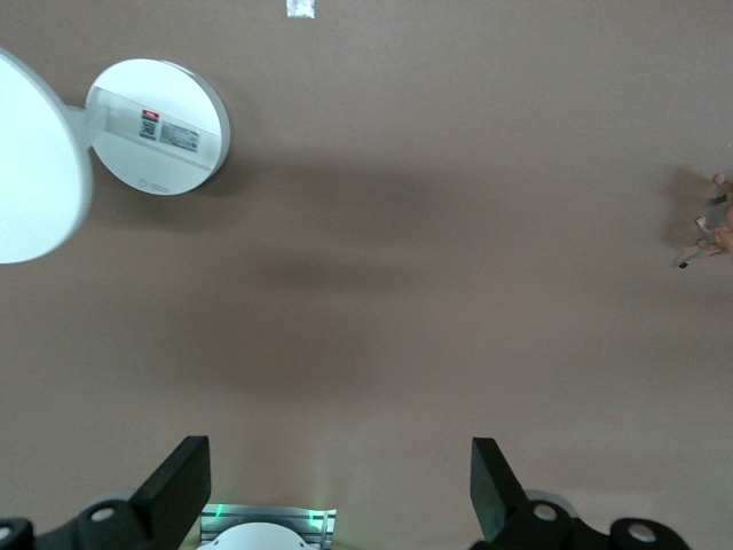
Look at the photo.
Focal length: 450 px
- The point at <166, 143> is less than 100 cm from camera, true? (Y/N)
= Y
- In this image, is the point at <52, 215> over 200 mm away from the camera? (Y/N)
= Y
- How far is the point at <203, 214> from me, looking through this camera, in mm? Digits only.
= 465
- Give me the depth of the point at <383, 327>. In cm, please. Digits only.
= 53.6
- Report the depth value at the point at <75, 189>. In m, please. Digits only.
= 0.231
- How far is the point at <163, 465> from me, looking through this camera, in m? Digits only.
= 0.128
